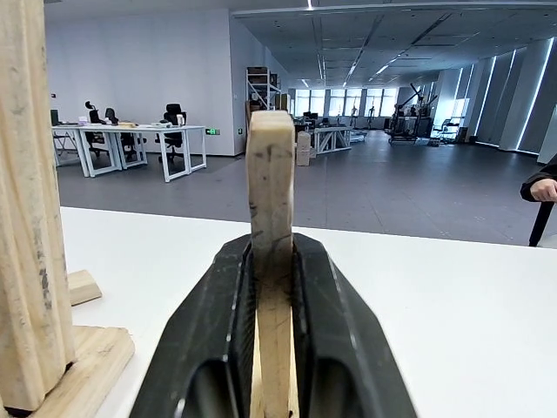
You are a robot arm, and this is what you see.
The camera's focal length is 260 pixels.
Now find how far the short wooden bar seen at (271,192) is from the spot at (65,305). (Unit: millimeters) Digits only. 166
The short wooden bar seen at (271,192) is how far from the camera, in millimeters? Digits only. 74
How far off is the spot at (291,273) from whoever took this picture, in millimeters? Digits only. 82
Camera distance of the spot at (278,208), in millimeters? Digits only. 76
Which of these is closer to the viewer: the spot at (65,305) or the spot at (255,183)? spot at (255,183)
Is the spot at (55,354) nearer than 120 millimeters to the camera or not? nope
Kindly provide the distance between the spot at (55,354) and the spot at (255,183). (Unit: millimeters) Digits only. 175
